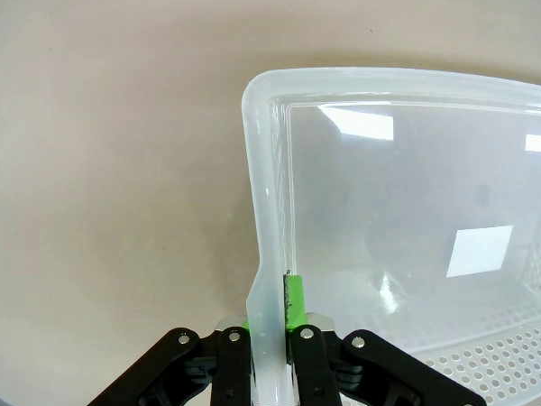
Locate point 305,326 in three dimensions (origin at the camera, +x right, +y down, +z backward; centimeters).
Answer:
(1.2, 4.3, -10.7)

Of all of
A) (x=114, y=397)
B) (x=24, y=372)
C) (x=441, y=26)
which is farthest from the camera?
(x=24, y=372)

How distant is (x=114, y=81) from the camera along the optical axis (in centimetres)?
15.7

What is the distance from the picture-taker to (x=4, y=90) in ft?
0.512

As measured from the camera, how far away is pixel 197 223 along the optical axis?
7.35 inches

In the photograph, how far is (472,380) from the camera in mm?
181

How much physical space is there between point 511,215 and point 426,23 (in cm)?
13.6

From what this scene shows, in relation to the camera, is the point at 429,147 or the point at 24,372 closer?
the point at 429,147

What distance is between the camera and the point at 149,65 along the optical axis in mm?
155

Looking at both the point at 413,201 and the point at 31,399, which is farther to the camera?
the point at 31,399

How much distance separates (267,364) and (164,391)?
3.7 cm

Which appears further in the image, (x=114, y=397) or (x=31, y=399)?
(x=31, y=399)

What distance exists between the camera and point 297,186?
0.176 m

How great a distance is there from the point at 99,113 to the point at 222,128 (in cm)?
7.3

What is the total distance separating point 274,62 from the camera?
15.4cm

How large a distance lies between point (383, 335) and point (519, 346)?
4.89 inches

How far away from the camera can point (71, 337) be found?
23.1cm

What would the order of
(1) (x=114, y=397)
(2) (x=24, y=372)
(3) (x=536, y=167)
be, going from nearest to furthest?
(1) (x=114, y=397) → (3) (x=536, y=167) → (2) (x=24, y=372)

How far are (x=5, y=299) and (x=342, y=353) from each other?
0.299 meters

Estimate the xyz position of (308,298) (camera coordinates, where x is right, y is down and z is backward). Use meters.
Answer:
(0.025, 0.061, -0.203)

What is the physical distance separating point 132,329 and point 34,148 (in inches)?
5.87

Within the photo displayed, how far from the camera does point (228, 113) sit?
0.537 ft

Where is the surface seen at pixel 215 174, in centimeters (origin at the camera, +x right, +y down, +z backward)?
(-3.0, -1.6, -17.6)
